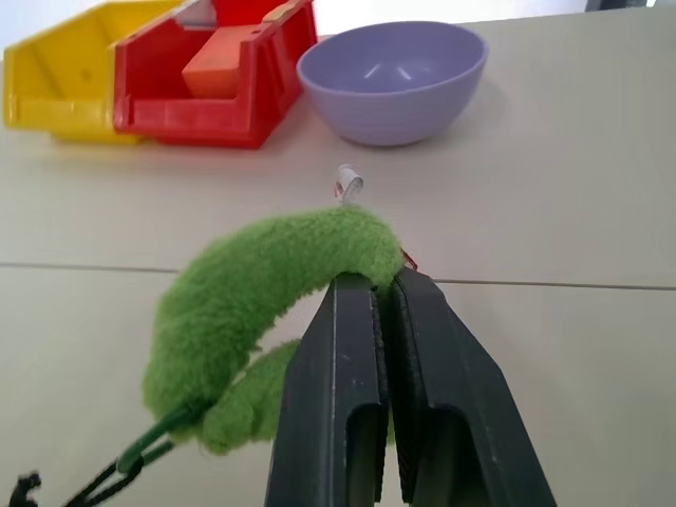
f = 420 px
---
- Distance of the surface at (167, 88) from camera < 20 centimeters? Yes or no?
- no
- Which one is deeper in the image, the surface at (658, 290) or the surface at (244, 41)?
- the surface at (244, 41)
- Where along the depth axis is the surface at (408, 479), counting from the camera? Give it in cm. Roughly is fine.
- 7 centimeters
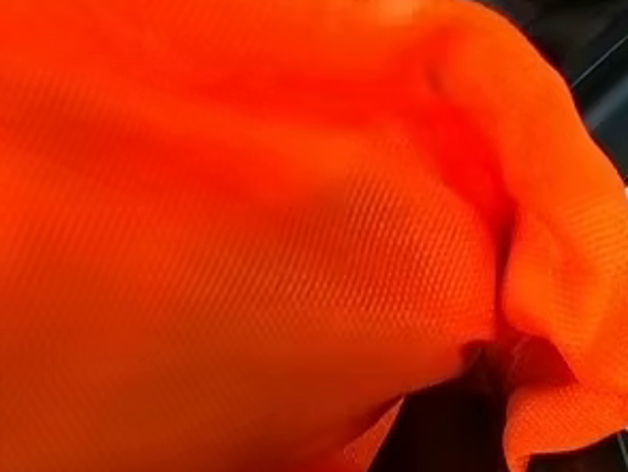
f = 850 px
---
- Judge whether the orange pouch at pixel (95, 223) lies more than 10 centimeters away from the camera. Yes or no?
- no
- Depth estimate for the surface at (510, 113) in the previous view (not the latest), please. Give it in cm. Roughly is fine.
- 33 centimeters
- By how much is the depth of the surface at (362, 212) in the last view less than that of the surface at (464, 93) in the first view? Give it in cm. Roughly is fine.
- 22 centimeters
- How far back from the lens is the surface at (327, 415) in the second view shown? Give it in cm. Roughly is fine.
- 7 centimeters
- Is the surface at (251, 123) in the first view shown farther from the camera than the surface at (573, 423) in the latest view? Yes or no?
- yes
